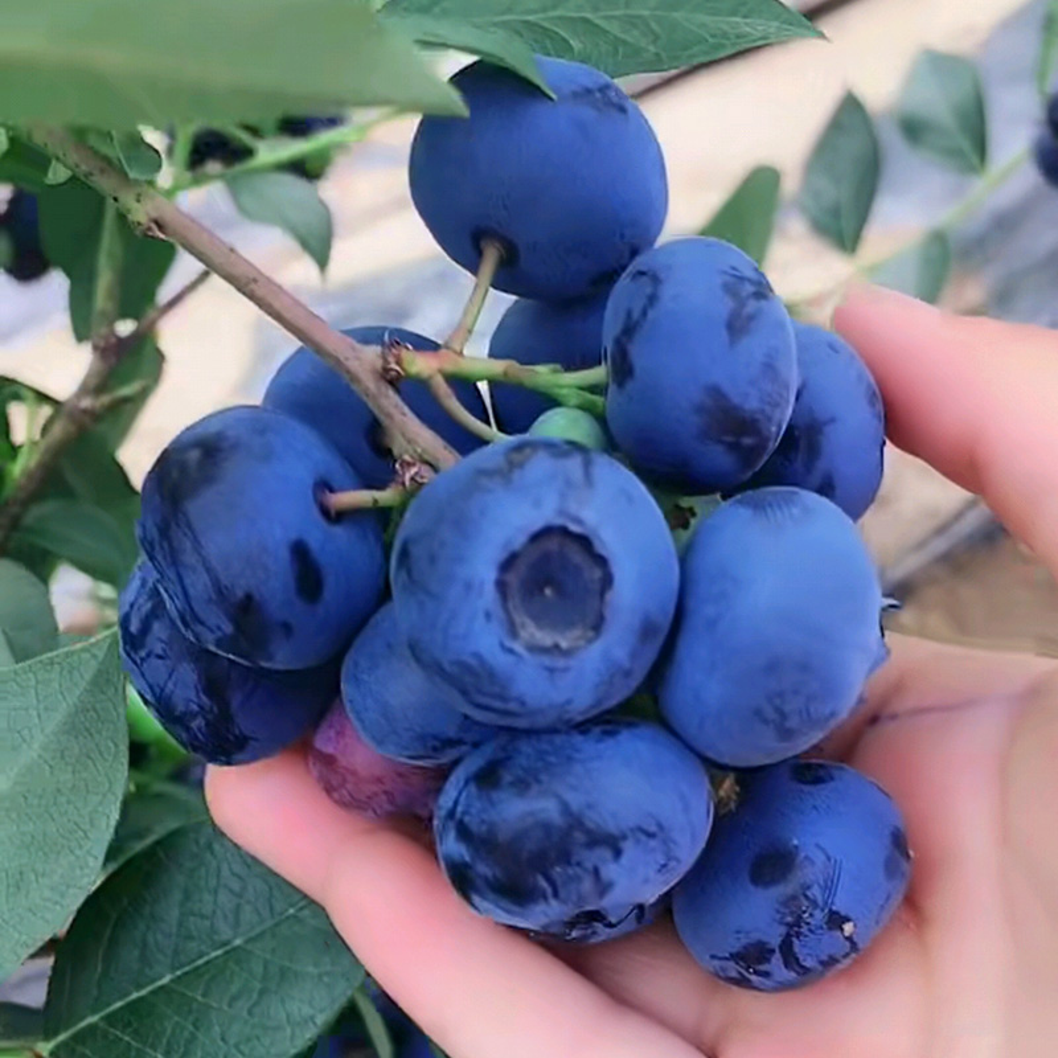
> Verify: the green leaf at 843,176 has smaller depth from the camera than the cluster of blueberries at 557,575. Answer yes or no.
no
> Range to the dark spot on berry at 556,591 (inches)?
6 in
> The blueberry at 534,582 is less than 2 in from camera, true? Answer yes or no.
no
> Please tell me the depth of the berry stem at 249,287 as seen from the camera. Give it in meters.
0.16 m
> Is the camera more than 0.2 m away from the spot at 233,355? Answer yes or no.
yes
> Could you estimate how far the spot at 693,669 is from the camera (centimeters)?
16 cm
